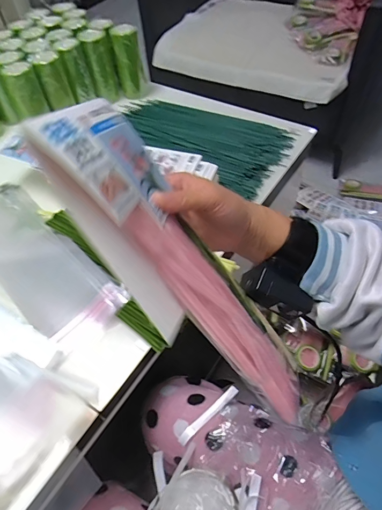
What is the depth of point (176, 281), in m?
0.274
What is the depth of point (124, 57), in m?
0.826
